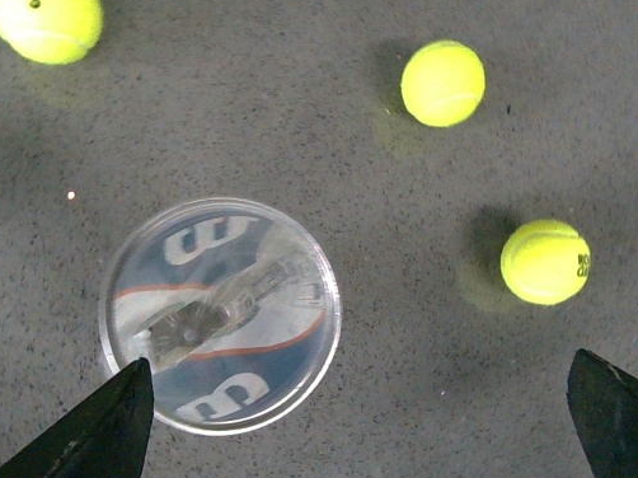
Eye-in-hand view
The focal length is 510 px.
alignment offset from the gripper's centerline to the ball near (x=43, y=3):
left by 7 inches, then up by 2 inches
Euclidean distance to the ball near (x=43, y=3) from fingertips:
13 inches
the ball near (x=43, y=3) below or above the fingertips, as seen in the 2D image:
above
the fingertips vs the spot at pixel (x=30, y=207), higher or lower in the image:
lower
